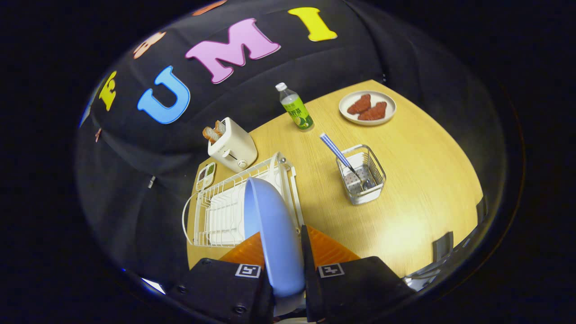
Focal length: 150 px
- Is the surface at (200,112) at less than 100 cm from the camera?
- Yes.
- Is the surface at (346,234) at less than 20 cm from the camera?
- No.
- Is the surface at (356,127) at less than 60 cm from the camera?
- Yes.
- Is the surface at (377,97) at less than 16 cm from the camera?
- No.
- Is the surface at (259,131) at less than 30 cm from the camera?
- No.
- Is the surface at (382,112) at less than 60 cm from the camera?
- Yes.
